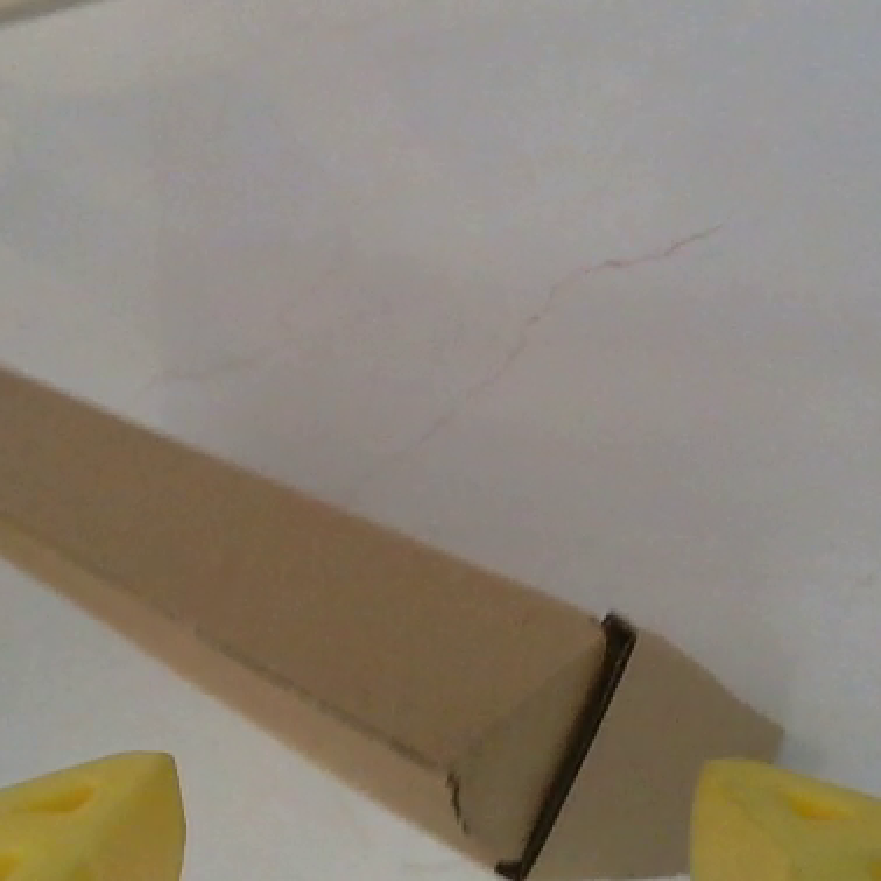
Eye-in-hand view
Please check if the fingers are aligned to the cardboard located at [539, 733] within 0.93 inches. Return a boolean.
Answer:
false
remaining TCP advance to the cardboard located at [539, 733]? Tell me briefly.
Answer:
2.3 inches.
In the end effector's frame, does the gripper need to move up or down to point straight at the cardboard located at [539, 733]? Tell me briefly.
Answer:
The gripper should go down.
